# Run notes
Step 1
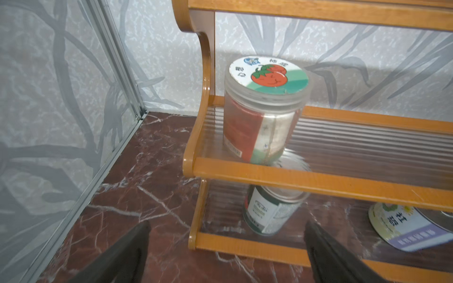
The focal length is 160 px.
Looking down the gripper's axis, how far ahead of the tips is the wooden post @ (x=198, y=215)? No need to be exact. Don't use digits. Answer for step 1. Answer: Twelve centimetres
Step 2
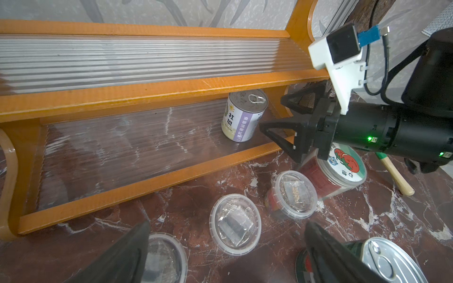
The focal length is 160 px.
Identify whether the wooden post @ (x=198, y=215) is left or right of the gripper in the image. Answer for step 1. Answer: Left
